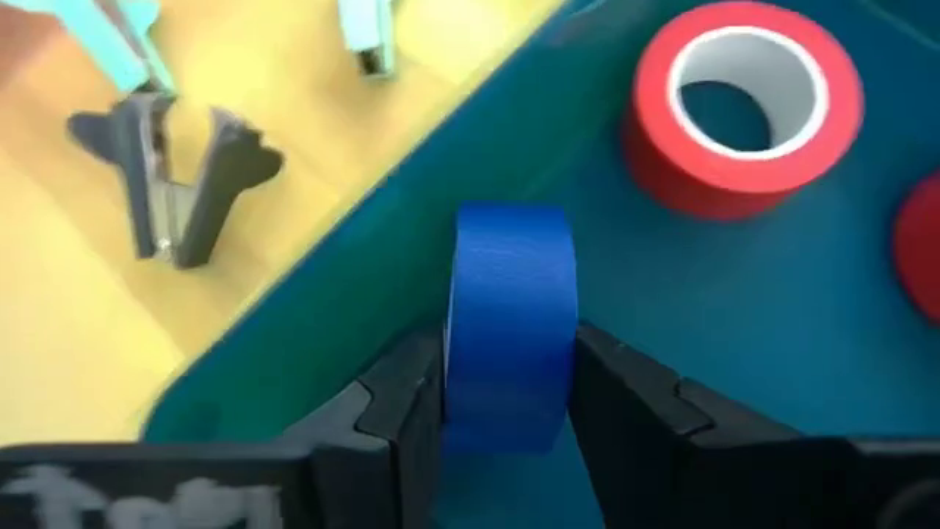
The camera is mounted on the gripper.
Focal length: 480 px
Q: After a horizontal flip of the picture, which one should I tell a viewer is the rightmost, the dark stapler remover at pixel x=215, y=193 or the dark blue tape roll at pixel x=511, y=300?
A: The dark stapler remover
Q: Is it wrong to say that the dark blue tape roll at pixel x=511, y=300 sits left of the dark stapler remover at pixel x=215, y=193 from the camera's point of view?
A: Yes
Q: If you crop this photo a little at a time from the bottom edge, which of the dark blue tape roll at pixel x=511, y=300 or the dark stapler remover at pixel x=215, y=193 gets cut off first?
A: The dark blue tape roll
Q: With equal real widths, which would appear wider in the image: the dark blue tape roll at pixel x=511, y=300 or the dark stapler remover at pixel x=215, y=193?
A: The dark blue tape roll
